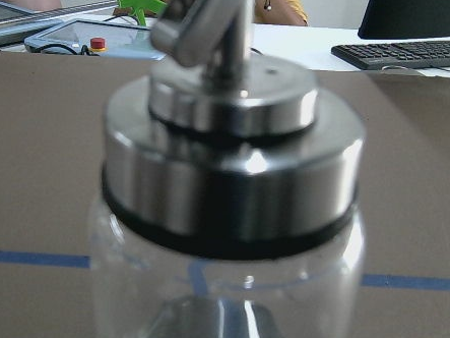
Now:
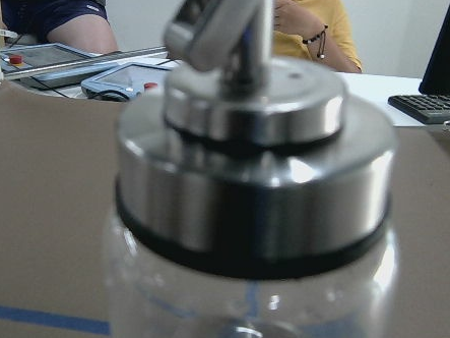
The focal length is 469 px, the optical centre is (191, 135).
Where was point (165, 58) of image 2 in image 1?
[111, 14]
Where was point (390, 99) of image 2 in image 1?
[333, 49]
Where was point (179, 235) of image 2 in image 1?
moved
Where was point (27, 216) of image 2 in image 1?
out of view
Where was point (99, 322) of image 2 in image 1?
[51, 255]
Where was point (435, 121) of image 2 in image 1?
[374, 68]
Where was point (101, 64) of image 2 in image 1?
[44, 21]
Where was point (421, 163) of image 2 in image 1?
[359, 102]
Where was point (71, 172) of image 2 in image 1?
[17, 122]
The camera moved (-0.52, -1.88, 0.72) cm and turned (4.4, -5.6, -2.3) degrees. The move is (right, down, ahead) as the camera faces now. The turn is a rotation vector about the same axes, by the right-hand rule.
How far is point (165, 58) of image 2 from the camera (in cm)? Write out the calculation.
In image 1: (111, 14)
Lens distortion: small
Corrected for the turn = (111, 14) rotated by (-4.4, 5.6, 2.3) degrees = (163, 51)
Shift in y = 51 − 58 = -7 px, too small to triangulate
Depth ≈ 125.6 cm
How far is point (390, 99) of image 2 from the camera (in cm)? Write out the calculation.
In image 1: (333, 49)
Lens distortion: small
Corrected for the turn = (333, 49) rotated by (-4.4, 5.6, 2.3) degrees = (386, 90)
Shift in y = 90 − 99 = -9 px, too small to triangulate
Depth ≈ 103.9 cm
